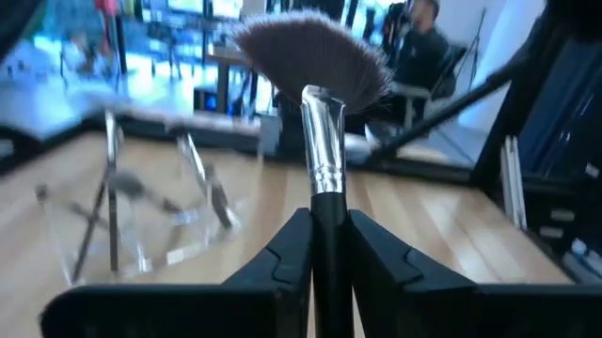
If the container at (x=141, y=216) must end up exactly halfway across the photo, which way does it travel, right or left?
right
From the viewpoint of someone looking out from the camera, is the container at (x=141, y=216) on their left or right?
left
